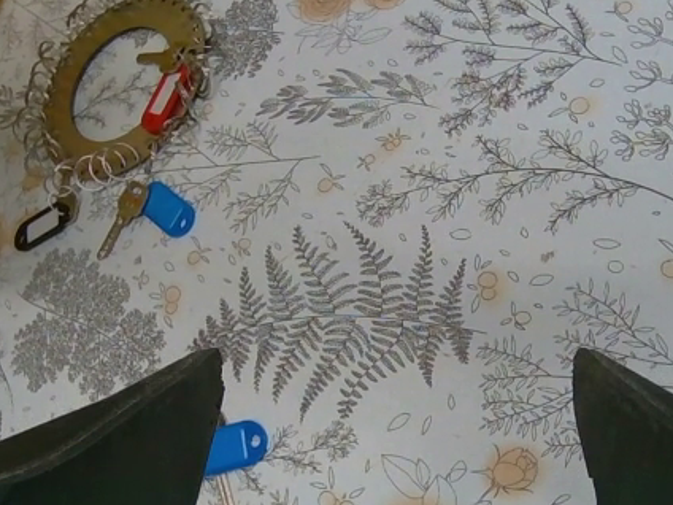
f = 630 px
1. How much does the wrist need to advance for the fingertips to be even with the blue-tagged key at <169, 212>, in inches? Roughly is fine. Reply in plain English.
Along where the gripper points, the separation between its tips and the blue-tagged key at <169, 212> is 7 inches.
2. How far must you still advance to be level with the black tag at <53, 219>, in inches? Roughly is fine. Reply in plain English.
The axial distance from the jaws to the black tag at <53, 219> is 8 inches.
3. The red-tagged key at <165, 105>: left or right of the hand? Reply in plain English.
Aligning the TCP with the red-tagged key at <165, 105> requires a shift to the left.
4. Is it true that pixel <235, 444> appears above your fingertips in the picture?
No.
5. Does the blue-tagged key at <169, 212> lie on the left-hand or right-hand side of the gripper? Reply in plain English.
Horizontally, the blue-tagged key at <169, 212> is offset from the gripper to the left.
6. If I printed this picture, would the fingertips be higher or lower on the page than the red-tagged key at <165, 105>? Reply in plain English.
The fingertips are lower in the picture.
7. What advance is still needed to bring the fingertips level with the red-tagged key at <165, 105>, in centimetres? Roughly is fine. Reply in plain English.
The red-tagged key at <165, 105> lies ahead of the gripper tips, along the gripper axis, by 25 centimetres.
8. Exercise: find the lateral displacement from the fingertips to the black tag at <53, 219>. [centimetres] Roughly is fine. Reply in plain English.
In the left-right direction, the black tag at <53, 219> is displaced from the claw by 23 centimetres to the left.
